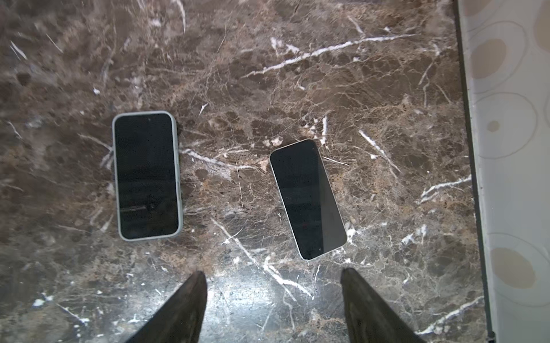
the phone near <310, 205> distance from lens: 261 millimetres
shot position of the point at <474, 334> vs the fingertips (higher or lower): Lower
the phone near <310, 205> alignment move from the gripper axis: Right: 47 millimetres, down: 68 millimetres
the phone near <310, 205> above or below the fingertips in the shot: Above
